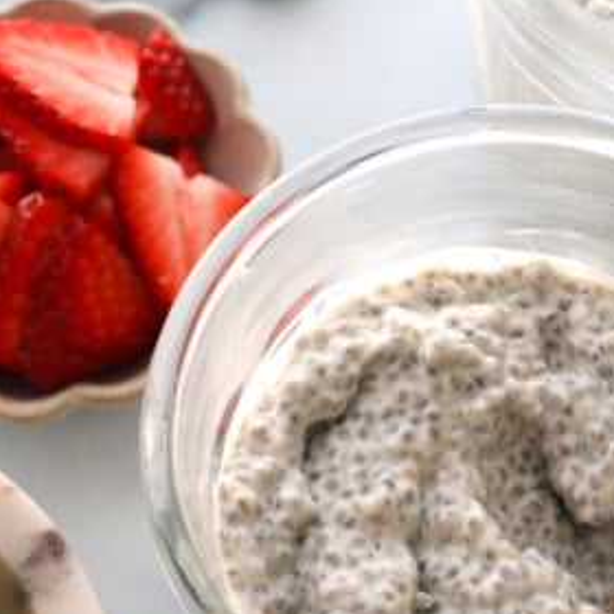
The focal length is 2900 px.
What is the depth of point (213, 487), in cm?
35.5
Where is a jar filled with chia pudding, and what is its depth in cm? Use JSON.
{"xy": [505, 481], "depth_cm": 35.9}
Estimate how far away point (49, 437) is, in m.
0.409
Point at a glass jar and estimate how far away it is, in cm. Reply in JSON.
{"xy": [604, 233], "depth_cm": 37.9}
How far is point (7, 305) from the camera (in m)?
0.399
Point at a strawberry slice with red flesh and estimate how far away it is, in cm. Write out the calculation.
Position in the image: (169, 215)
Edge pixels: (150, 150), (183, 283)
Span in the image = sqrt((183 - 150)^2 + (283 - 150)^2) = 137 px
Real span ≈ 1.9 cm
Distance = focal length * real span / span in the image = 2900 * 1.9 / 137 = 40.2 cm
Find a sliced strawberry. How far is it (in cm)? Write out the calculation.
Position in the image: (77, 299)
Edge pixels: (55, 198), (93, 376)
Span in the image = sqrt((93 - 55)^2 + (376 - 198)^2) = 182 px
Real span ≈ 2.5 cm
Distance = focal length * real span / span in the image = 2900 * 2.5 / 182 = 39.8 cm
